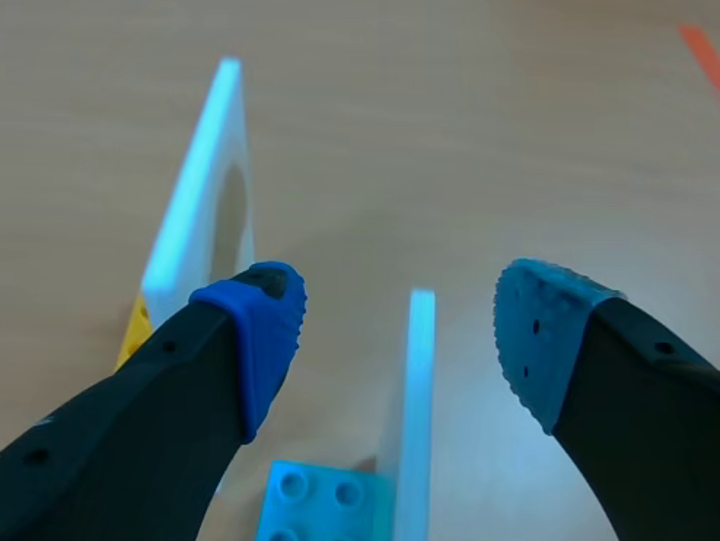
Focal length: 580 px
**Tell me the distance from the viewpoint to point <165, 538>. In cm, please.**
9.2 cm.

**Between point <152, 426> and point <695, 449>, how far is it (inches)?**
3.1 in.

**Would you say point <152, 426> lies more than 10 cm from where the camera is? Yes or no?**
No.

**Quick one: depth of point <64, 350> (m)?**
0.203 m.

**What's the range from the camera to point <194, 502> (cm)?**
10.3 cm.

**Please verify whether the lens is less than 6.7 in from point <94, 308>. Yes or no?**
No.

